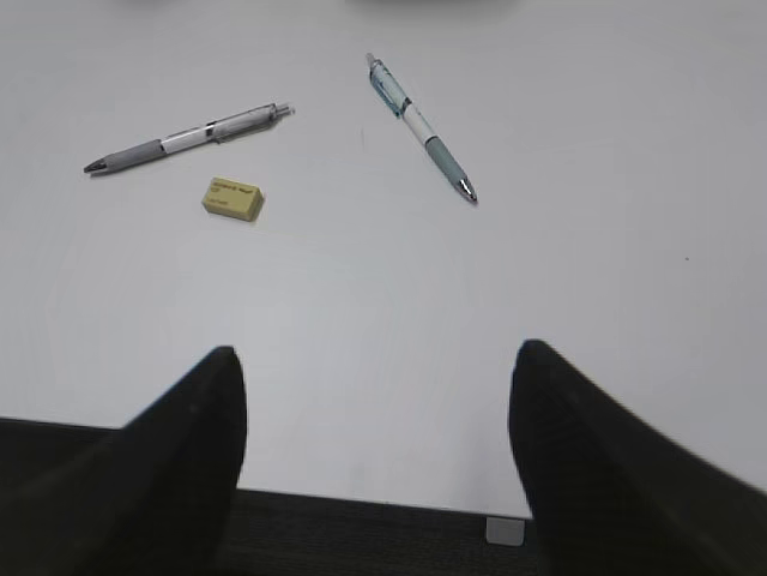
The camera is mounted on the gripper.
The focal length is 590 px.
- Laying a cloth over one half of the frame, left or right, which half leaves the eraser uncovered?
[A] left
[B] right
- B
- In a mirrored copy of the camera image, which side of the blue-tinted pen located at x=422, y=126 would the eraser appear on: right or left?
[A] right
[B] left
- A
